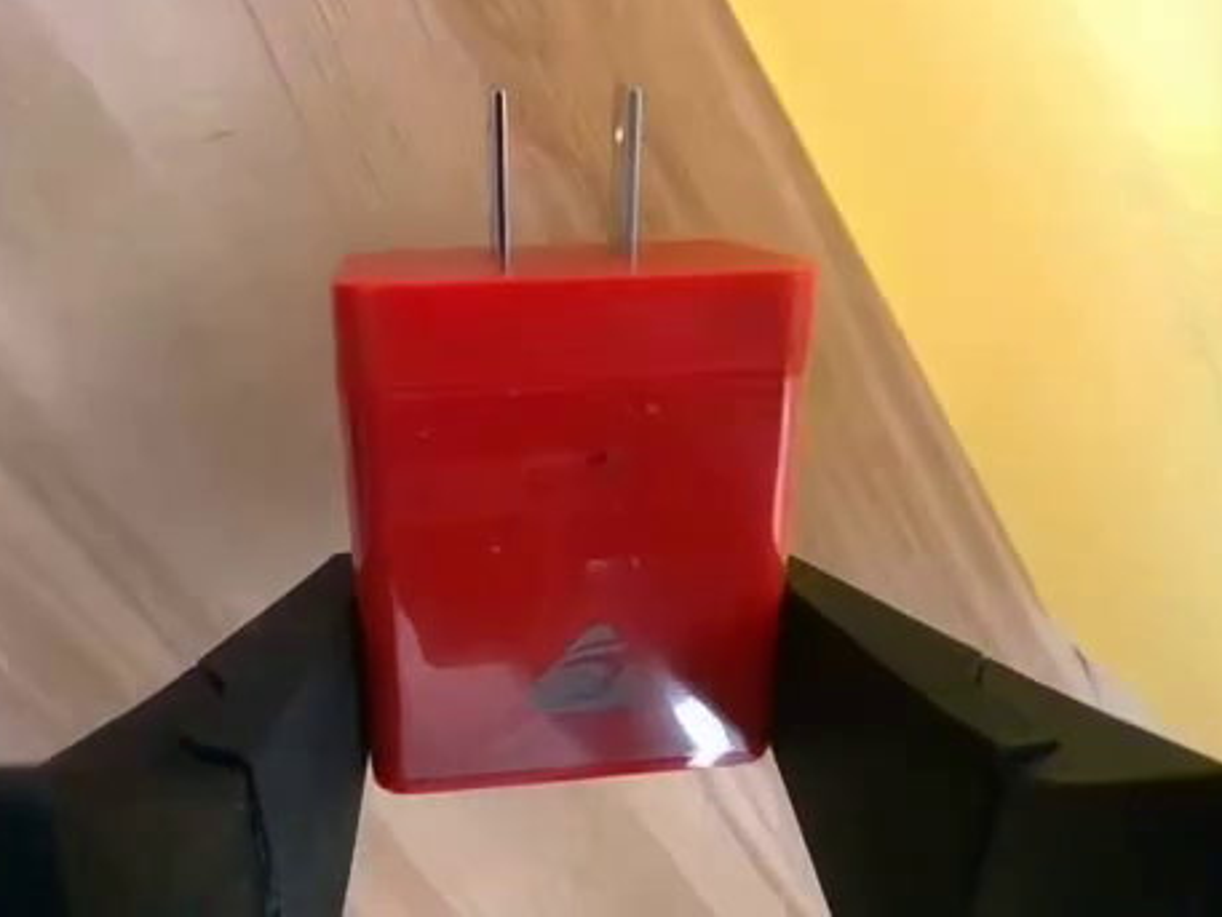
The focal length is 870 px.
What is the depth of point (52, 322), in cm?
12.2
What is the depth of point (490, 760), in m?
0.090
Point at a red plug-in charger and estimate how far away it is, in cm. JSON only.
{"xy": [570, 511], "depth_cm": 8.3}
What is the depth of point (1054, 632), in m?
0.156
